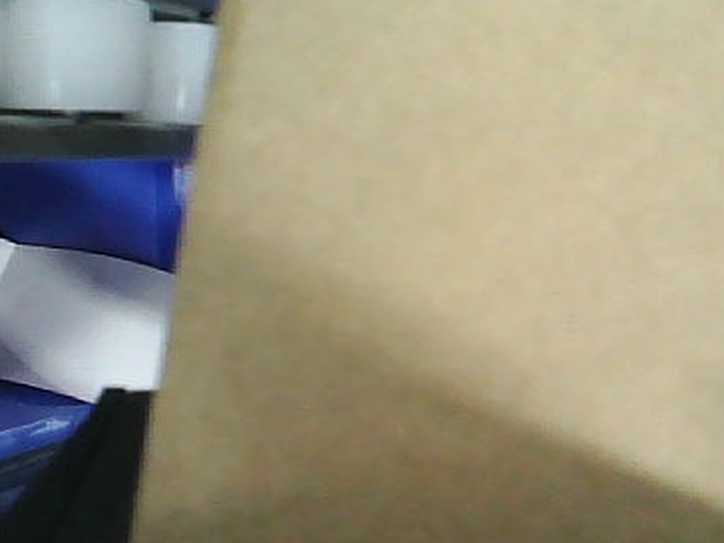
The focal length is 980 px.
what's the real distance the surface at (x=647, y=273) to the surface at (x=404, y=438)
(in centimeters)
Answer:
2.3
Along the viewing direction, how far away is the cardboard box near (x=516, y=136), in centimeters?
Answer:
7.9
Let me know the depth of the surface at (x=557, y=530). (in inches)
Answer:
3.1
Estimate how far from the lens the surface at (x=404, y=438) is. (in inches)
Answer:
3.1
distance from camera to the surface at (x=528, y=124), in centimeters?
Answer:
7.9
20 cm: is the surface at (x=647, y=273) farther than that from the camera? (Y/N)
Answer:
N.
